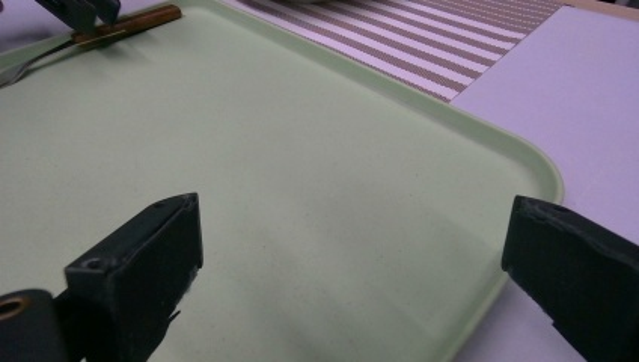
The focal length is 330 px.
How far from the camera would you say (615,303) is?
0.200 feet

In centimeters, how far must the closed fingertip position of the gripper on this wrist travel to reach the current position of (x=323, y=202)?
5.6

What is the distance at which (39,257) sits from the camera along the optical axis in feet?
0.51

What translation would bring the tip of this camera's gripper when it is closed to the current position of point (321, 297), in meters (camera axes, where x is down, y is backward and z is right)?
(0.042, -0.023, -0.008)

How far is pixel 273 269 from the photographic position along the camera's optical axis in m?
0.14

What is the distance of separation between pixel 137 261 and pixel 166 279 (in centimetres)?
1.1

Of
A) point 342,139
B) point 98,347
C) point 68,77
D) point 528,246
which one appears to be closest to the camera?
point 98,347

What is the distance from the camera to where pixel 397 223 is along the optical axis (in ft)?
0.52

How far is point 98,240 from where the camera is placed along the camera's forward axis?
6.26 inches

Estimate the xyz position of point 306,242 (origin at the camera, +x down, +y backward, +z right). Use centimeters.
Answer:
(2.9, -15.3, -0.6)

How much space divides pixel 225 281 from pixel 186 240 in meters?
0.07

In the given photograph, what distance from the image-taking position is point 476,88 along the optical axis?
0.23 m

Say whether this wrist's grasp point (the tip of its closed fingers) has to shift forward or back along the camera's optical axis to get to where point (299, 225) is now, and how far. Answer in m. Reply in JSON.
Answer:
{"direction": "forward", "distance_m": 0.047}

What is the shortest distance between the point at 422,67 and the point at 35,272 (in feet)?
0.88

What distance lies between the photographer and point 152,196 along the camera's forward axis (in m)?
0.18

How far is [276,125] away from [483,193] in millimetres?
126

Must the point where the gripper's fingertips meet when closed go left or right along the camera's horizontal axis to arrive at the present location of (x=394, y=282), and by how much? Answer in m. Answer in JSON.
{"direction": "right", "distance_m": 0.023}

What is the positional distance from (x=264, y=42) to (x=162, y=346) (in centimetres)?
24.3

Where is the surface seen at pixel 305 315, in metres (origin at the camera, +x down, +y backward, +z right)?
(0.054, -0.131, -0.006)

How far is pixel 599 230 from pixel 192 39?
320 millimetres

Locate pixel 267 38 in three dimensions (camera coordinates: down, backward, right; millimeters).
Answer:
(-125, -287, -45)

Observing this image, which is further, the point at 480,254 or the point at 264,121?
the point at 264,121

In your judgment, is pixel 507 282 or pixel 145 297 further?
pixel 507 282

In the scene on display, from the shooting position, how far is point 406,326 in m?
0.13

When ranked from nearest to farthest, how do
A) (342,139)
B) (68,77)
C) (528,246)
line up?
(528,246)
(342,139)
(68,77)

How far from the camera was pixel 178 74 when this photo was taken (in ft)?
0.85

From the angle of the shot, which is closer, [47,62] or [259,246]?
[259,246]
